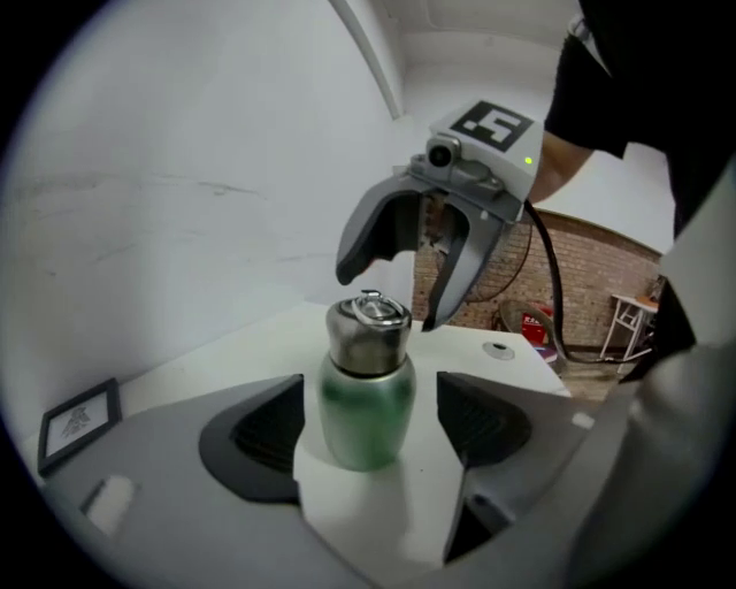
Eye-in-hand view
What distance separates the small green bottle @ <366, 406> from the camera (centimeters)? 8.7 centimeters.
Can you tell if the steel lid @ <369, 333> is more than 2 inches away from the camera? Yes.
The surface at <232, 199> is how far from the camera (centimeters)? 25.9 centimeters.
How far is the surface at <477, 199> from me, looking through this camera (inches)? 4.2 inches.
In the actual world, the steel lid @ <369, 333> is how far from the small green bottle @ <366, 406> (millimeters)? 44 millimeters.
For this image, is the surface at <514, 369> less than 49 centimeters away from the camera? Yes.
